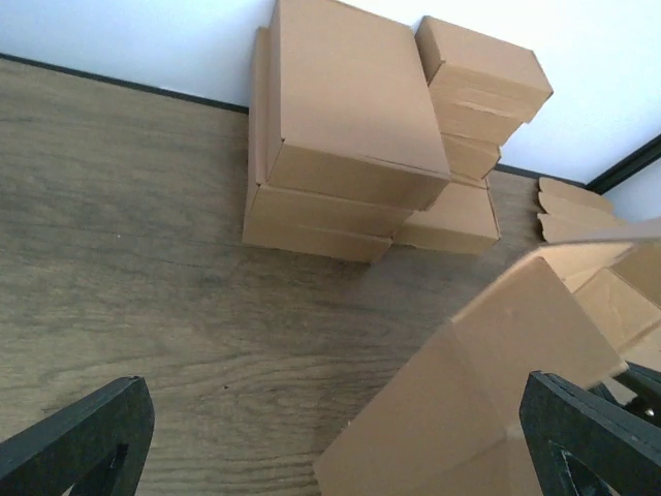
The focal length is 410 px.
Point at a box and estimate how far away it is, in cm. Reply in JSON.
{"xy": [478, 71], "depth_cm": 50.9}
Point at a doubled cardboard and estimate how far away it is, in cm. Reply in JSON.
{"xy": [458, 119], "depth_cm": 57.0}
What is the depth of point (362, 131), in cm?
40.4
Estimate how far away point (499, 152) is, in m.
0.62
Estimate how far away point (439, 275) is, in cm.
59.9
